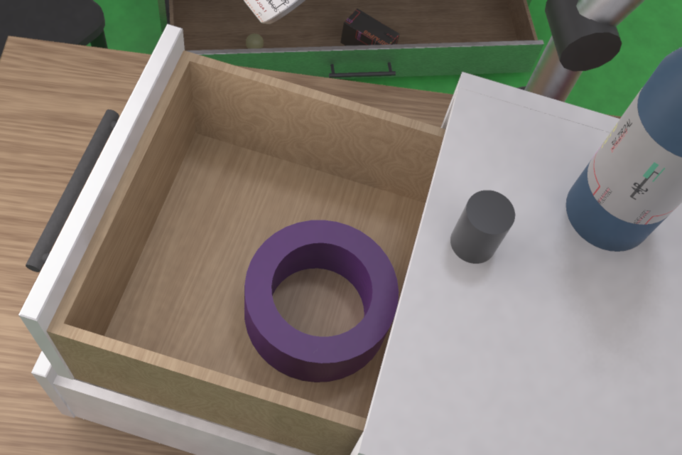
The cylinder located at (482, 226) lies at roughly 19.7 in from the camera.
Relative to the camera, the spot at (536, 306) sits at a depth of 20.8 in.
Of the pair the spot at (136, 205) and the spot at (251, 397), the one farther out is the spot at (136, 205).
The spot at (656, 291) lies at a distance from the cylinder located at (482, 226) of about 5.3 in.
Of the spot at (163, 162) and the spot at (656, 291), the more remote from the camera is the spot at (163, 162).
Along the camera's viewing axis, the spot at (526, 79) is 80.7 in out.
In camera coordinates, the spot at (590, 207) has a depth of 20.9 in.
